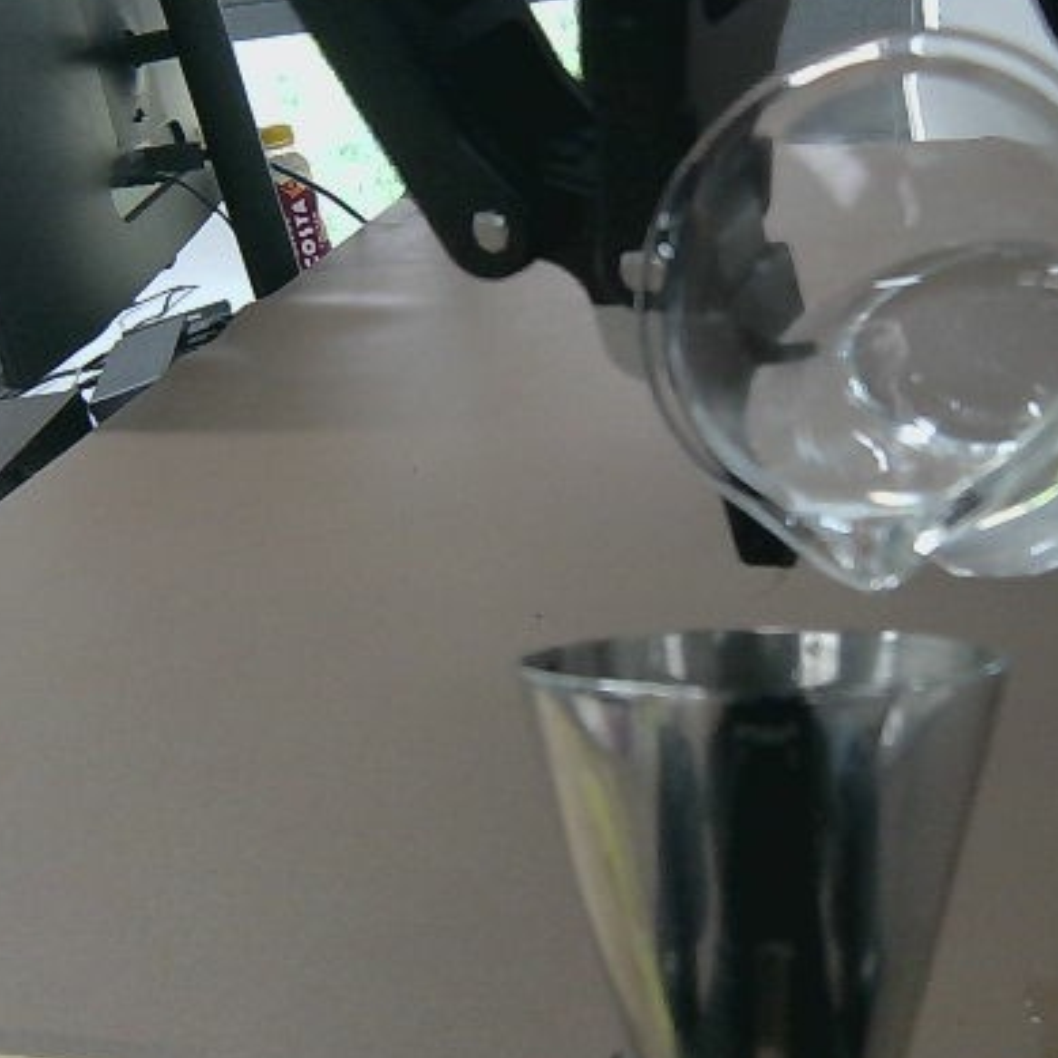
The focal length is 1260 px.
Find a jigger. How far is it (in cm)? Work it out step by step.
Location: (765, 790)
Opposite edges: (572, 860), (953, 860)
Span in the image = 953 - 572 = 381 px
Physical span: about 4.1 cm
Distance from the camera = focal length * physical span / span in the image = 1260 * 4.1 / 381 = 13.6 cm
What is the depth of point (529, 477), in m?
0.63
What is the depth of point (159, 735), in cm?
47.6
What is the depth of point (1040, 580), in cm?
48.3
